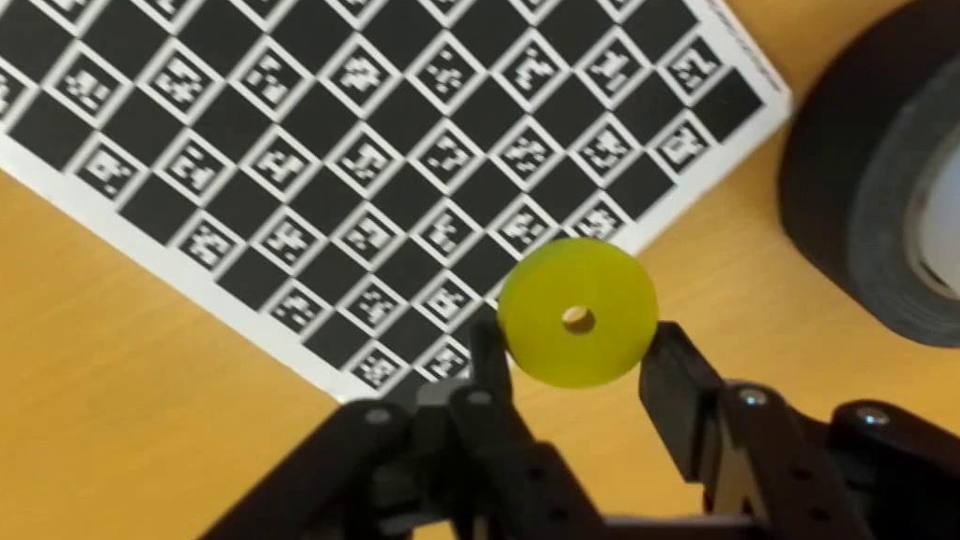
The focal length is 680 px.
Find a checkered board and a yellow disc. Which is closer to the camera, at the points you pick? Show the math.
Checkered board: pixel (326, 112), depth ≈ 22.5 cm
Yellow disc: pixel (580, 320), depth ≈ 16.1 cm
Compare the depths: 16.1 < 22.5
Answer: yellow disc
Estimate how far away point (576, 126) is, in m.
0.235
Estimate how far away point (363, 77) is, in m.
0.221
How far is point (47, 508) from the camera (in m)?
0.320
